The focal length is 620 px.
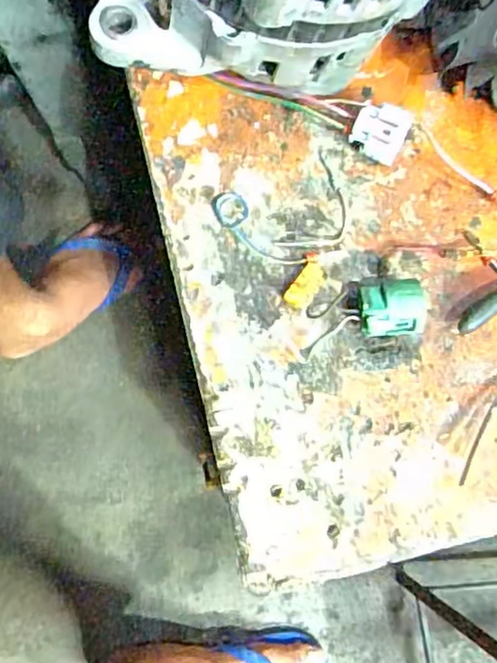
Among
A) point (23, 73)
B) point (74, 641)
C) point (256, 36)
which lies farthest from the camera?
point (74, 641)

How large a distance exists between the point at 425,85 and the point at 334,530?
0.801 feet

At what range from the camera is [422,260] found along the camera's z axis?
318mm

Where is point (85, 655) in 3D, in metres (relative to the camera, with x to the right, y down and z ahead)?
(-0.186, 0.369, 0.723)

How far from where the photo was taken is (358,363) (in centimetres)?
30.6

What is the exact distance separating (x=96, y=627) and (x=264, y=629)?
0.195 m

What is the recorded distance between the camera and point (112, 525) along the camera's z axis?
0.763 meters

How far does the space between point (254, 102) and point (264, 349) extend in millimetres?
139

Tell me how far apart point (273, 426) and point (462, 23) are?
0.688 ft

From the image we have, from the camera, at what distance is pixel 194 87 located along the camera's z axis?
33.9 centimetres

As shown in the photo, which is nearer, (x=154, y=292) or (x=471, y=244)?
(x=471, y=244)

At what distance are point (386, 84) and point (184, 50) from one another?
12.0 cm

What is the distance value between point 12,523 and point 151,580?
18.4cm

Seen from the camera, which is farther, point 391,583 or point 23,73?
point 391,583

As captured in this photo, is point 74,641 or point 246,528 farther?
point 74,641

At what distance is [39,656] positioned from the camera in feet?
2.379

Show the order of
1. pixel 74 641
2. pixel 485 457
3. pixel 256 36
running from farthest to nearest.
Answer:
pixel 74 641, pixel 485 457, pixel 256 36

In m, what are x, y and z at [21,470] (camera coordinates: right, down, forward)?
(-0.281, 0.171, 0.775)

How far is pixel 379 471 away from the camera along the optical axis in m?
0.292

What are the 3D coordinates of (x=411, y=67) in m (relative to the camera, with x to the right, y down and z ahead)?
(0.092, -0.150, 0.347)

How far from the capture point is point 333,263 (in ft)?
1.031

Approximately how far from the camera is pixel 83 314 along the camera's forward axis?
76.6 centimetres

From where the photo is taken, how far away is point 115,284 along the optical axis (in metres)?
0.807
